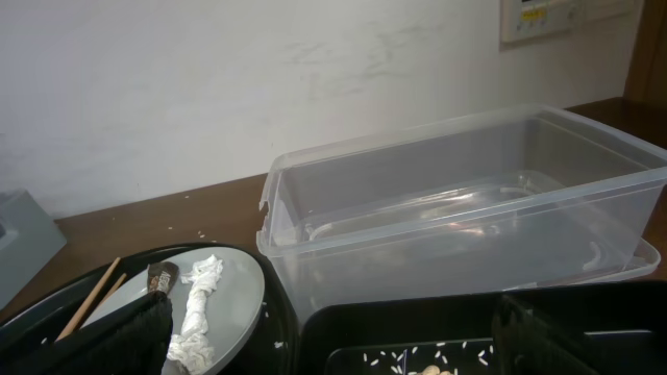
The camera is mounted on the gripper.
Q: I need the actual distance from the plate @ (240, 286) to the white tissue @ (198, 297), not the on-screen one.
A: 1.7 inches
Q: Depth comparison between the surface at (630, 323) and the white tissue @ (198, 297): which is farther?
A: The white tissue @ (198, 297)
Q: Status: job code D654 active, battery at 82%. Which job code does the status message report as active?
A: The active job code is D654.
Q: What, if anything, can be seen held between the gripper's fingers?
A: Nothing visible
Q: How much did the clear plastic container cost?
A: The photo can't tell us what the container cost.
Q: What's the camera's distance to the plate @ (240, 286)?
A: 14.5 inches
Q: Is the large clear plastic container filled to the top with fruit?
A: No, the clear container is not filled with fruit.
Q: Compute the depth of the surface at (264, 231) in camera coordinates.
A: 10.5 inches
